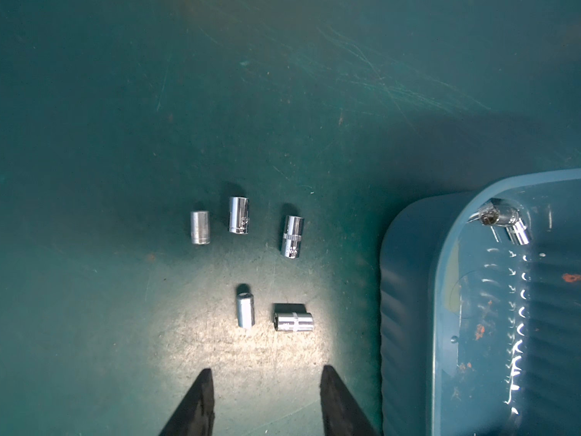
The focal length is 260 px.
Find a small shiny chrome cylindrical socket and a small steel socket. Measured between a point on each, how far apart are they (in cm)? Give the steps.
Small shiny chrome cylindrical socket: at (239, 203), depth ≈ 15.4 cm
Small steel socket: at (198, 217), depth ≈ 15.2 cm
Difference in the image plane ≈ 2.5 cm
Depth difference = 15.4 - 15.2 = 0.2 cm
Distance = sqrt(difference in the image plane^2 + depth difference^2) = sqrt(2.5^2 + 0.2^2) = 2.5 cm
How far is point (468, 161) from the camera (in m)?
0.197
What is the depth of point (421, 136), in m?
0.186
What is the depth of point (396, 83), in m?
0.178
